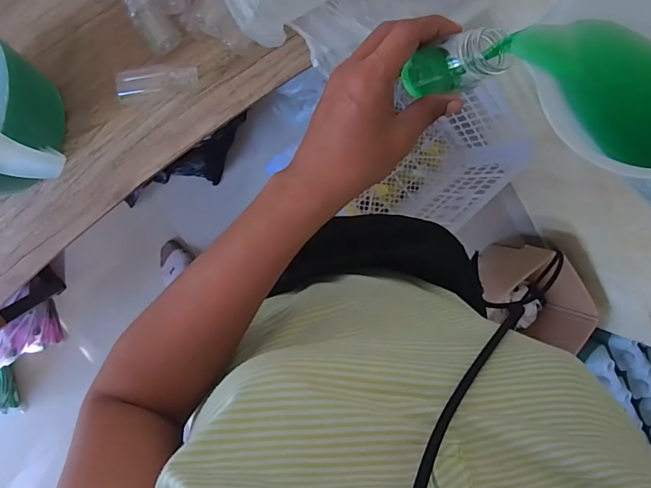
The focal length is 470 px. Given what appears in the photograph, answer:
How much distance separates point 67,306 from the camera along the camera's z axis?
1147mm

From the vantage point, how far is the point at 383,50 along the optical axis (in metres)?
0.264

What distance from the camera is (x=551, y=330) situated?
129.5 cm

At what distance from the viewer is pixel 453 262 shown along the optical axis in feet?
1.438

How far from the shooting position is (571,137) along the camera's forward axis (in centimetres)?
19.8

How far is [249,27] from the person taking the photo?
42.8cm

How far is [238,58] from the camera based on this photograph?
50.7cm

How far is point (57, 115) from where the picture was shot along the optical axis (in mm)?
443

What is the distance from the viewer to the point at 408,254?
0.434 m
